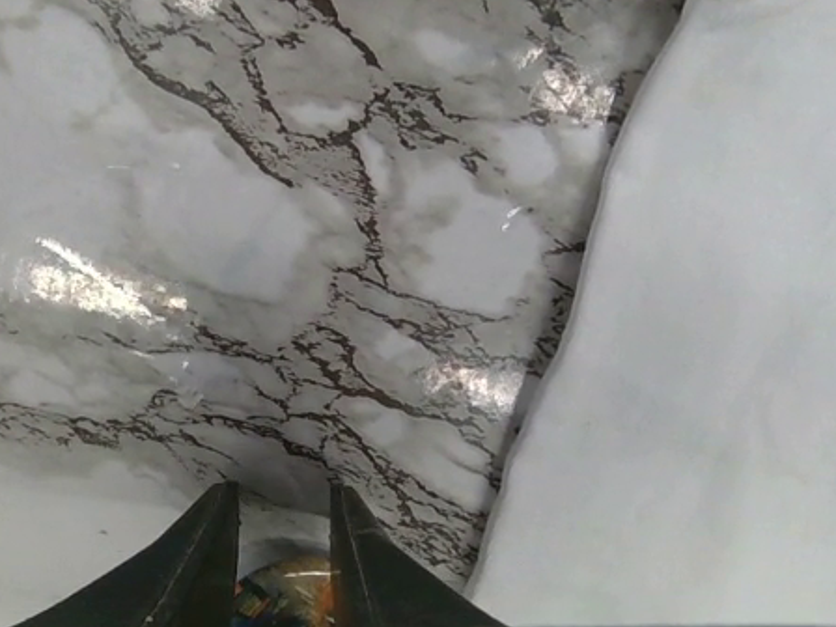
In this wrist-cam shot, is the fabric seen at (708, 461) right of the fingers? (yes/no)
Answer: Yes.
